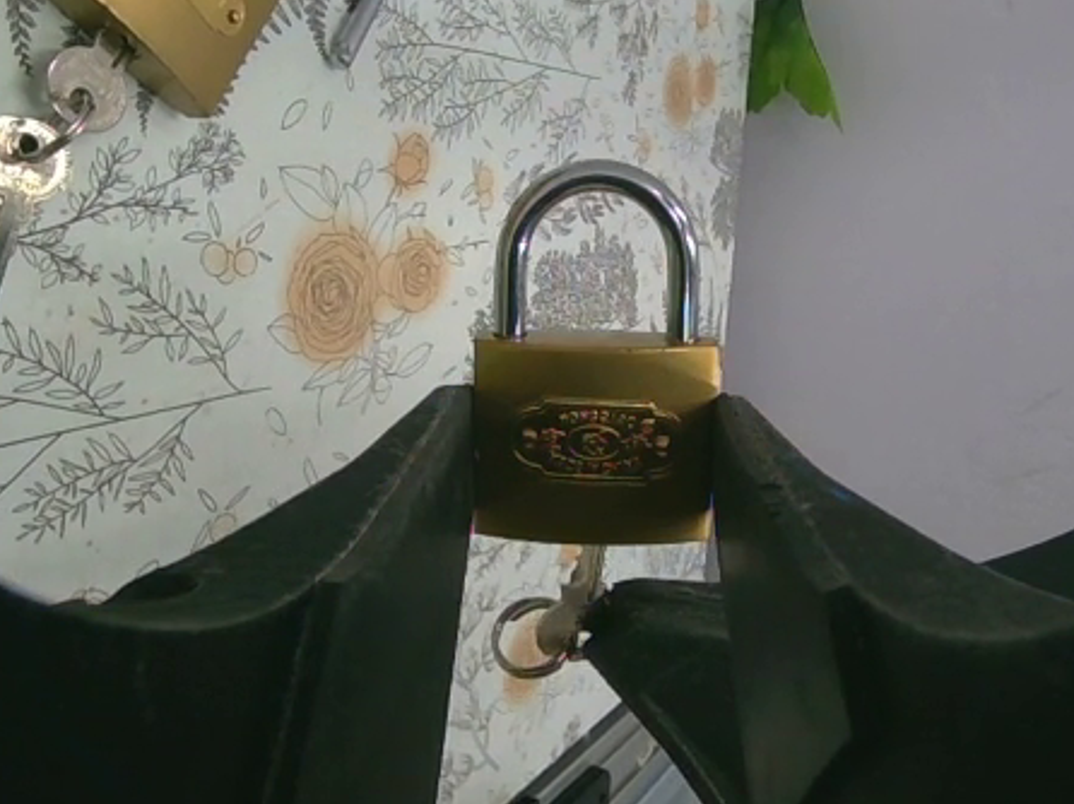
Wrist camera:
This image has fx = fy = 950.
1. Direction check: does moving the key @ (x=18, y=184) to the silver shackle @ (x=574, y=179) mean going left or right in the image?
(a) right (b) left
(a)
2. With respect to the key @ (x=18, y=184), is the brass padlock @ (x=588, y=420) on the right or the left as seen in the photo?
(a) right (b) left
(a)
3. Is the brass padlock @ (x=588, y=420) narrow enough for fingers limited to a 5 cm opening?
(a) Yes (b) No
(a)
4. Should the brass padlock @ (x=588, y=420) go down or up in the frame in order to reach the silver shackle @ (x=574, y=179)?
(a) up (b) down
(a)
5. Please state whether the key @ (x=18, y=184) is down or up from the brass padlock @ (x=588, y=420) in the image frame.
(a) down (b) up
(b)
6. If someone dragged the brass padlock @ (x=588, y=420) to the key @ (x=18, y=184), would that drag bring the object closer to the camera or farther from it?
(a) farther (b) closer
(a)
